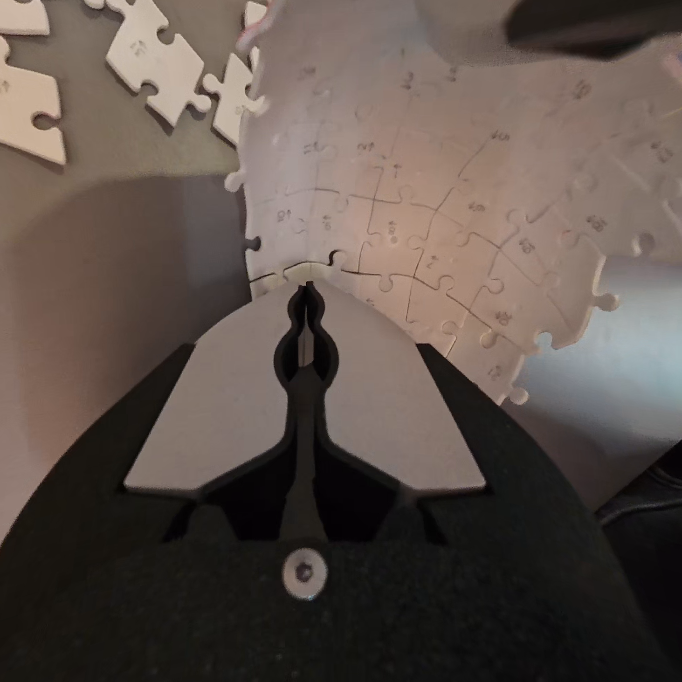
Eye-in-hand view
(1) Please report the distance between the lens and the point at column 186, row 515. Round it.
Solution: around 6 centimeters
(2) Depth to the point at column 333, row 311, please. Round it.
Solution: around 11 centimeters
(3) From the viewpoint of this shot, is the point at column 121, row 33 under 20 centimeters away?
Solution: yes
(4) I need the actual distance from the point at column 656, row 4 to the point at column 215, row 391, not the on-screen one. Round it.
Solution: around 8 centimeters
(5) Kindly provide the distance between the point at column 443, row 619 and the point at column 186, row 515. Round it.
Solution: around 4 centimeters
